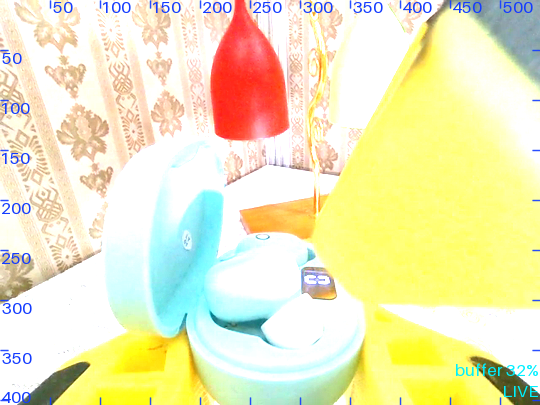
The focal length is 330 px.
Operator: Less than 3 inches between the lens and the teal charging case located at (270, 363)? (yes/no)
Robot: yes
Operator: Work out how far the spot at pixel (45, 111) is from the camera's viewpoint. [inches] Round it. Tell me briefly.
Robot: Roughly 15 inches.
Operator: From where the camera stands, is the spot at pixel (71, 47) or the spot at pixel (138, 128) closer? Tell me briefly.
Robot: That would be the spot at pixel (71, 47).
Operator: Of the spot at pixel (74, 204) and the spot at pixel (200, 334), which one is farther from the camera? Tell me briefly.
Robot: I'd go with the spot at pixel (74, 204).
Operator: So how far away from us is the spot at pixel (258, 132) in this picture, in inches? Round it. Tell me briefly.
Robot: It's about 13 inches away.
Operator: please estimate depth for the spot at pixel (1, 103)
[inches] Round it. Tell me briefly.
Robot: About 14 inches.
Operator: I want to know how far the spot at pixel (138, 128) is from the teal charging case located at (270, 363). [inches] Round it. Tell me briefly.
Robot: Just about 20 inches.
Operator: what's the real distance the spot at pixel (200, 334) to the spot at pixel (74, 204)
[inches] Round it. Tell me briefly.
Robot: roughly 18 inches
